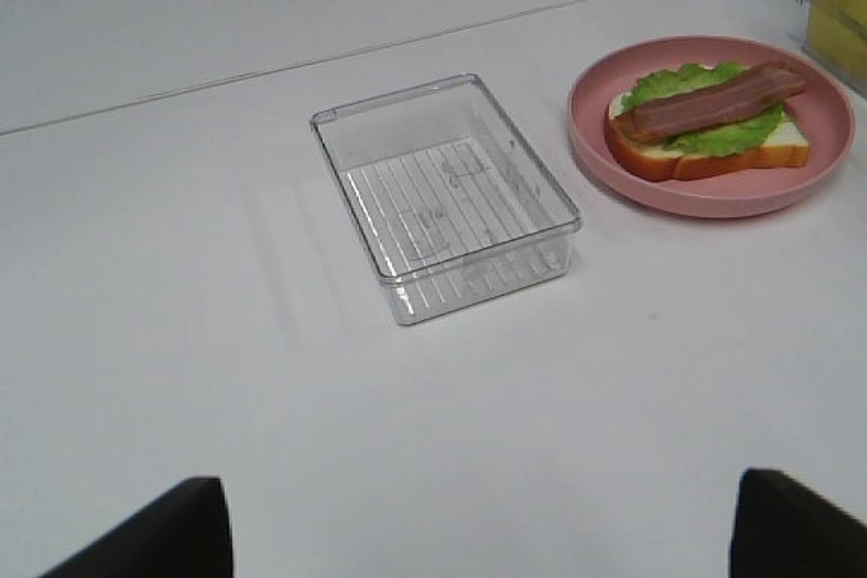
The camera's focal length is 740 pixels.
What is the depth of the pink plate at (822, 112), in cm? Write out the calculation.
Physical size ≈ 20.2 cm
Edges: (570, 126), (854, 126)
Size in pixels = 854 - 570 = 284 px
Depth = focal length * physical size / size in pixels = 740 * 20.2 / 284 = 52.6 cm
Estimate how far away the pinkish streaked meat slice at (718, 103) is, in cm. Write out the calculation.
Physical size ≈ 14.6 cm
Edges: (625, 134), (800, 76)
Size in pixels = sqrt((800 - 625)^2 + (134 - 76)^2) = 184 px
Depth = focal length * physical size / size in pixels = 740 * 14.6 / 184 = 58.7 cm
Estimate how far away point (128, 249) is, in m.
0.53
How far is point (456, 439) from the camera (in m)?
0.42
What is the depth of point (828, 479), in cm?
39.3
